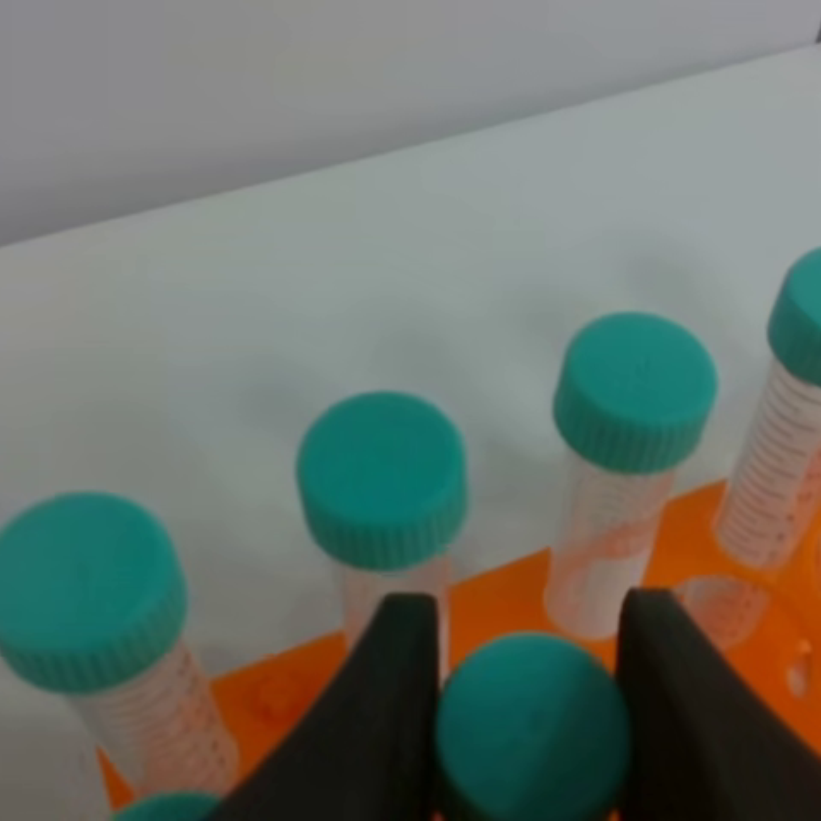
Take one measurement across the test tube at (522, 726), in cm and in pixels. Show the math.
Actual span ~ 1.9 cm
Edge pixels: (437, 726), (626, 726)
Span in pixels = 626 - 437 = 189 px
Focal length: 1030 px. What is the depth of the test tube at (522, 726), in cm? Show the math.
Depth = focal length * actual span / span in pixels = 1030 * 1.9 / 189 = 10.4 cm
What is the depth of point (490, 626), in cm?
18.6
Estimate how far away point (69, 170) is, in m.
0.31
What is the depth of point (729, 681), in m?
0.10
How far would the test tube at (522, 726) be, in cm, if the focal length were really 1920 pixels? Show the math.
Depth = focal length * actual span / span in pixels = 1920 * 1.9 / 189 = 19.3 cm
